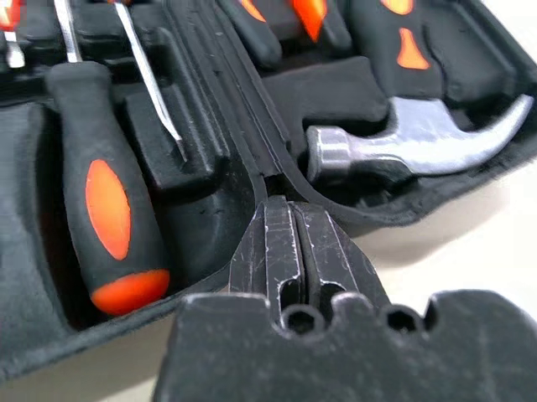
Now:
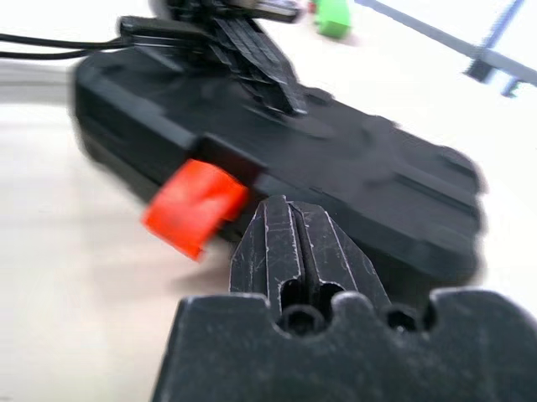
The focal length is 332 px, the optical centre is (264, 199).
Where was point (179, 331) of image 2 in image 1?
on the gripper
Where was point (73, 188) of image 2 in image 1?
out of view
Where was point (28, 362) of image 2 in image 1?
out of view
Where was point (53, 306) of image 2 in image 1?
out of view
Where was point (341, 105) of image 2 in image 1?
out of view
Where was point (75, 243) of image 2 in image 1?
out of view
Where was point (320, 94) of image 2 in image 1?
out of view
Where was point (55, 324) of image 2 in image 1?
out of view
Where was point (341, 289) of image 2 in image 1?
on the gripper
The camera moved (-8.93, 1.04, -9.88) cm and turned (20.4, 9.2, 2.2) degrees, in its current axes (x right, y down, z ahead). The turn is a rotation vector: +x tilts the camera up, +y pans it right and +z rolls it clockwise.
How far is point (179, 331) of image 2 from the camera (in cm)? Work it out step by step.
In image 1: it moves with the camera, so can't triangulate
Depth ≈ 4.7 cm
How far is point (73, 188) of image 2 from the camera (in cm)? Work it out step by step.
In image 1: out of view, so can't triangulate
Depth ≈ 18.9 cm
